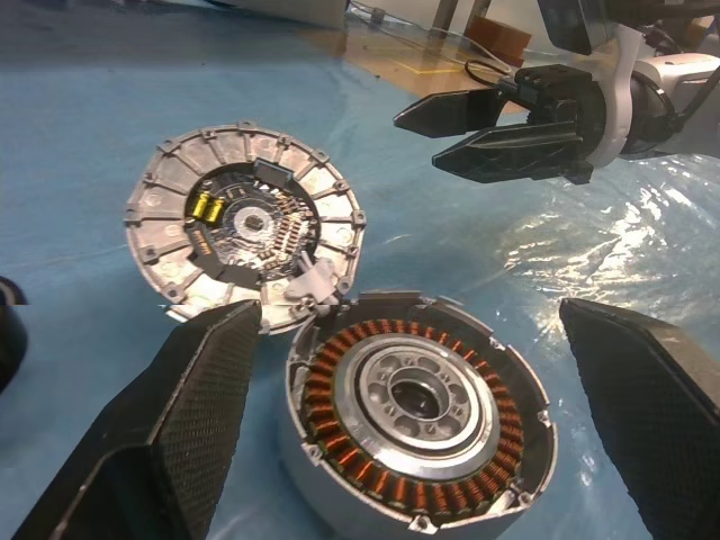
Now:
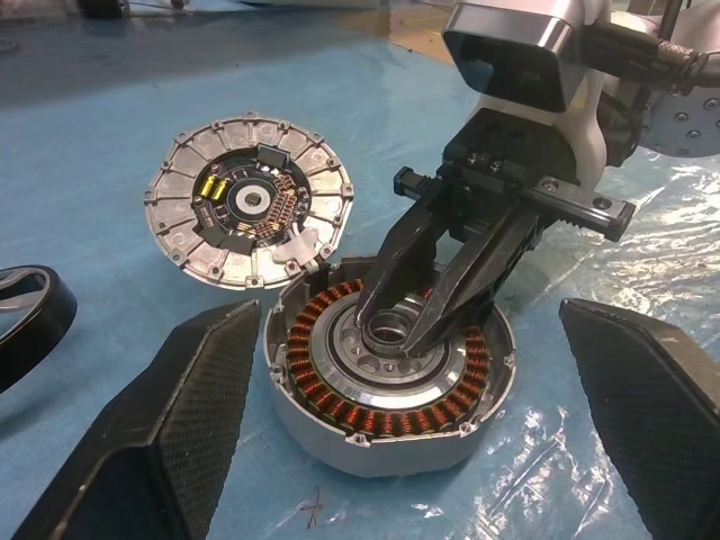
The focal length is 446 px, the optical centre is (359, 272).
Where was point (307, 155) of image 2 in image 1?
[312, 176]
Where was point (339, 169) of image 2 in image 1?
[347, 193]
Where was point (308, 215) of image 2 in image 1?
[319, 244]
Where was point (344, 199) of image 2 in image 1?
[356, 228]
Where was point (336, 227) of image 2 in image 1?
[351, 259]
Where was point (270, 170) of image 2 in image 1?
[270, 190]
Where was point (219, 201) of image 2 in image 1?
[215, 224]
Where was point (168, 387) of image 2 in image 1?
on the gripper
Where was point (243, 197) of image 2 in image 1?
[242, 220]
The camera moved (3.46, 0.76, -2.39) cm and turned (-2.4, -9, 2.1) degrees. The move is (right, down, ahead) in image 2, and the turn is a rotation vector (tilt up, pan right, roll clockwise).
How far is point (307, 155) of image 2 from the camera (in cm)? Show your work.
Match in image 1: (312, 176)
Lens distortion: small
Without the rotation = (312, 176) rotated by (2.4, 9, -2.1) degrees = (378, 157)
Disparity in x = 378 − 307 = 71 px
Pixels from centre = 378 − 359 = 19 px
Depth = (focal length × move right − pixels from centre × move ahead) / disparity = (446 × 3.46 − 19 × (-2.39)) / 71 = (1543.16 − (-45.41)) / 71 = 1588.57 / 71 = 22.4 cm
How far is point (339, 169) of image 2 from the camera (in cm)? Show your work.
Match in image 1: (347, 193)
Lens distortion: small
Without the rotation = (347, 193) rotated by (2.4, 9, -2.1) degrees = (414, 172)
Disparity in x = 414 − 339 = 75 px
Pixels from centre = 414 − 359 = 55 px
Depth = (focal length × move right − pixels from centre × move ahead) / disparity = (446 × 3.46 − 55 × (-2.39)) / 75 = (1543.16 − (-131.45)) / 75 = 1674.61 / 75 = 22.3 cm
